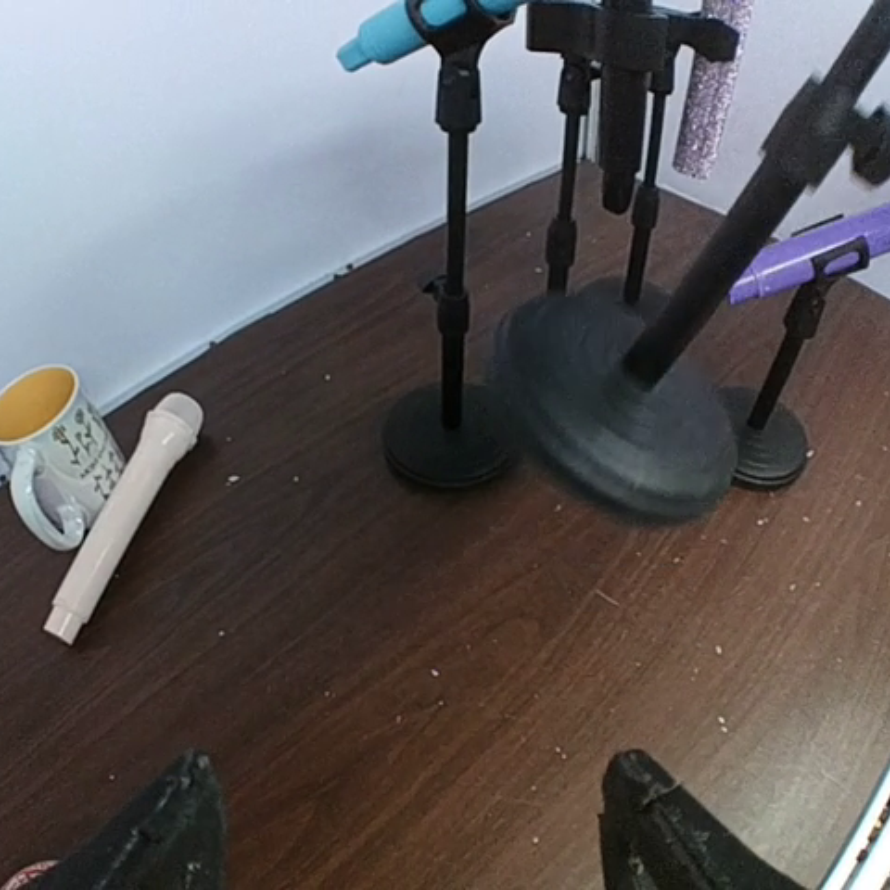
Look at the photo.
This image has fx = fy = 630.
Q: In the wrist camera image, what side-to-side and up-down translation aligns the tool tip with the microphone at (885, 232)? Roughly is fine. Say it as you would aloud.
A: Three hundred ten millimetres to the right, then ninety-eight millimetres up
Q: How far laterally do the gripper fingers have to travel to be aligned with the mug at (52, 440)? Roughly is fine. Say it as you would aloud.
A: Two hundred sixty-three millimetres to the left
Q: Along the gripper's pointing direction, how far is the fingertip plane from the microphone at (885, 232)? Roughly is fine. Say it as you would aloud.
A: Two hundred eighty-two millimetres
Q: Along the approach vector, what's the offset from the TCP to the mug at (52, 440)? Roughly is fine. Say it as you would aloud.
A: Three hundred fourteen millimetres
